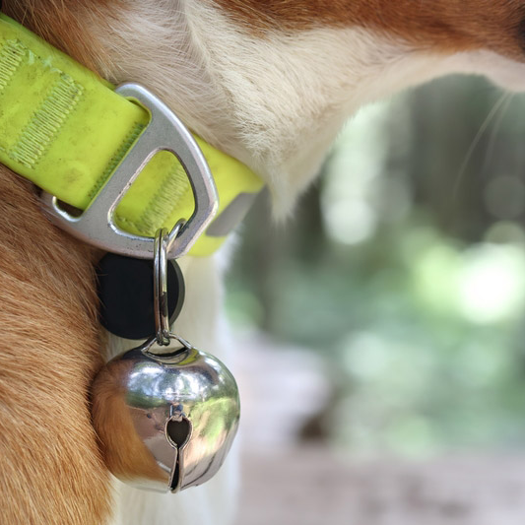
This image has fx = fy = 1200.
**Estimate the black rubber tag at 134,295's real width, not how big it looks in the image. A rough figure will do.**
about 2 cm

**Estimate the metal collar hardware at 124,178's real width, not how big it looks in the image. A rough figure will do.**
about 3 cm

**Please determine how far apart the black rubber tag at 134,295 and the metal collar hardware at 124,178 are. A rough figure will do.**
about 3 cm

